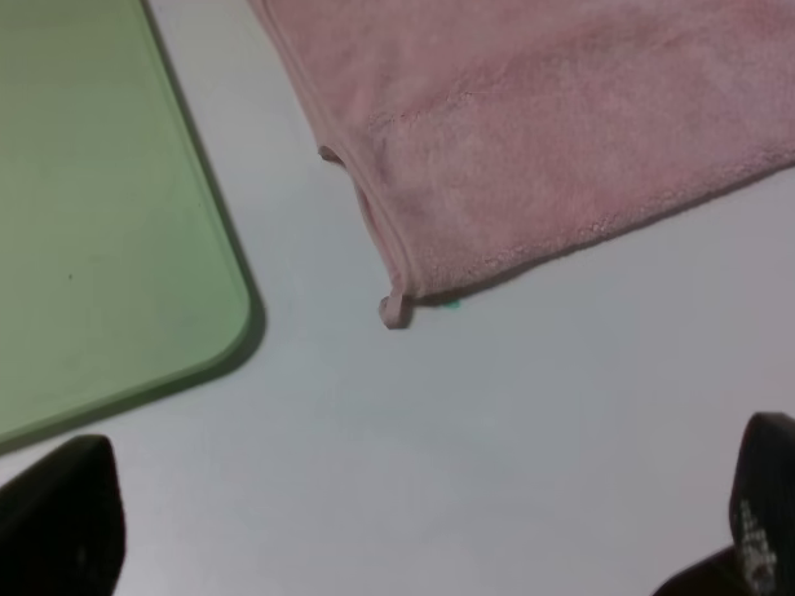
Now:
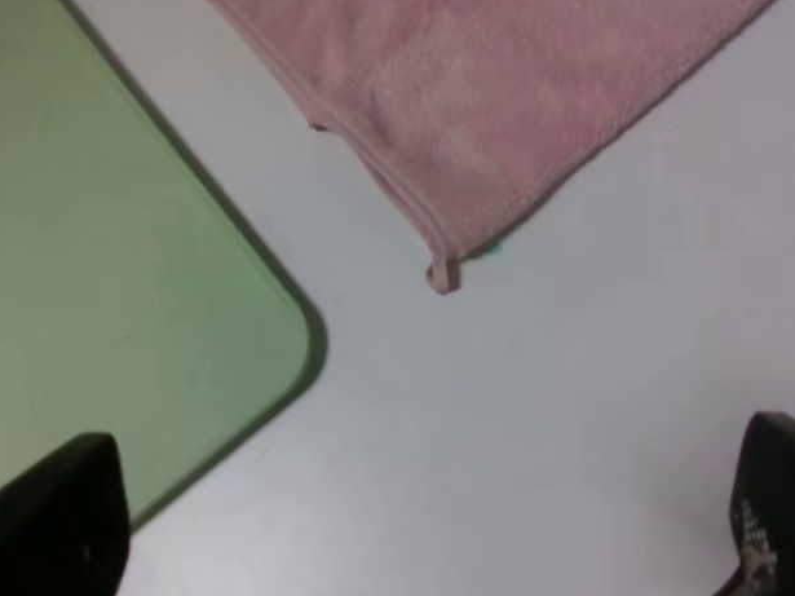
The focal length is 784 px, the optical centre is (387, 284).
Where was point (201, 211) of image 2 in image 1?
[190, 192]
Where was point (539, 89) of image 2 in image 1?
[535, 180]
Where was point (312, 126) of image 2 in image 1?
[321, 150]
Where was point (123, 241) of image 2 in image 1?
[106, 196]
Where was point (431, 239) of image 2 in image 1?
[395, 276]
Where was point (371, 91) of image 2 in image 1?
[385, 132]
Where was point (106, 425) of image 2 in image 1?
[13, 349]
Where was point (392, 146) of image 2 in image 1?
[387, 182]
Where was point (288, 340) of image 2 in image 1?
[226, 324]
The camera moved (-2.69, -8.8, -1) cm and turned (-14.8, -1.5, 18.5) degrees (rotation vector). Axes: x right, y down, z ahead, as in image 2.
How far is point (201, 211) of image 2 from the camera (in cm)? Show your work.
In image 1: (190, 192)
Lens distortion: small
With the camera's turn undone = (190, 192) rotated by (14.8, 1.5, -18.5) degrees = (148, 50)
Disparity in y = 50 - 211 = -161 px
Pixels from centre = 50 - 284 = -234 px
Depth = (focal length * move down - pixels from centre * move ahead) / disparity = (784 * (-8.8) - (-234) * (-1)) / (-161) = (-6899.2 - 234) / (-161) = -7133.2 / (-161) = 44.3 cm
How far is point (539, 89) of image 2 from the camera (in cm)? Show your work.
In image 1: (535, 180)
Lens distortion: small
With the camera's turn undone = (535, 180) rotated by (14.8, 1.5, -18.5) degrees = (490, -86)
Disparity in y = -86 - 89 = -175 px
Pixels from centre = -86 - 284 = -370 px
Depth = (focal length * move down - pixels from centre * move ahead) / disparity = (784 * (-8.8) - (-370) * (-1)) / (-175) = (-6899.2 - 370) / (-175) = -7269.2 / (-175) = 41.5 cm
